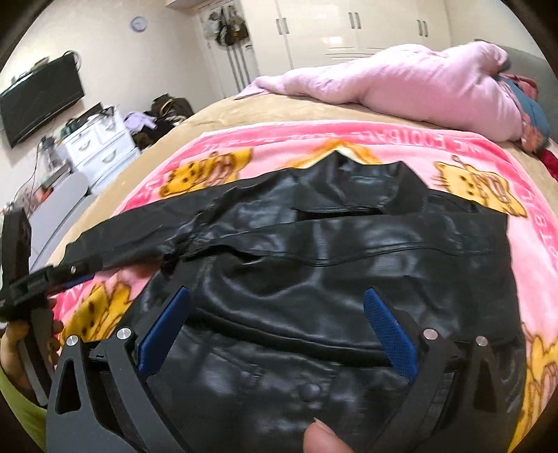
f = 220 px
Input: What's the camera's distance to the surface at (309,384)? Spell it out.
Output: fourteen centimetres
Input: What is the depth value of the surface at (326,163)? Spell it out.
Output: thirty-two centimetres
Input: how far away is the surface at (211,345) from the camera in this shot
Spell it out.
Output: eighteen centimetres
